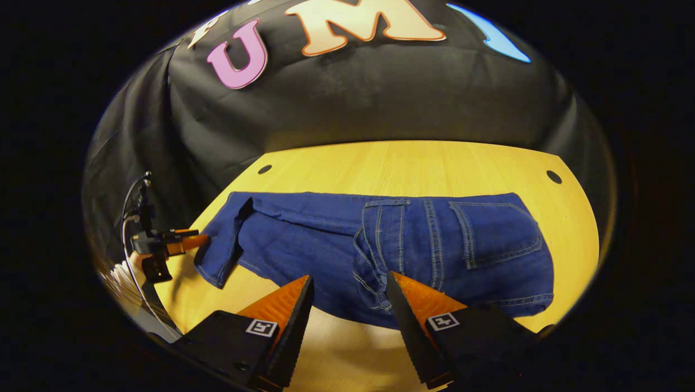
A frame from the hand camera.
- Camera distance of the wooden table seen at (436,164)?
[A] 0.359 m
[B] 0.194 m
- [A] 0.359 m
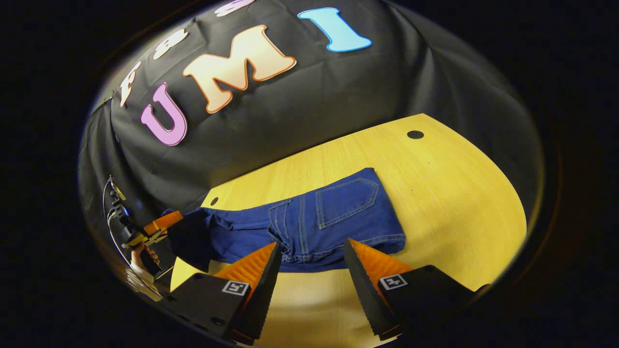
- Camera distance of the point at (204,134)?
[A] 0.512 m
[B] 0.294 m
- [A] 0.512 m
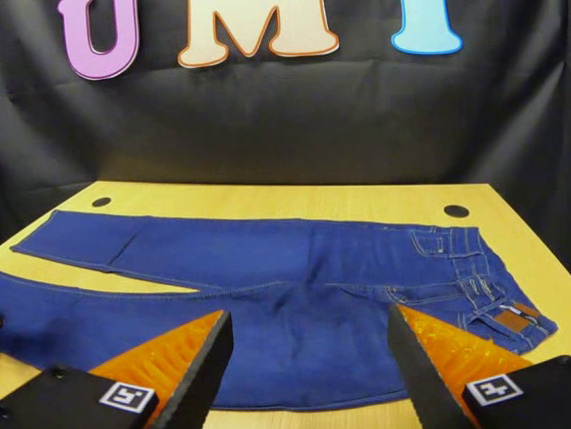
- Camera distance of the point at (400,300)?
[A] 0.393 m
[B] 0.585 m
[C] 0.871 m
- [A] 0.393 m
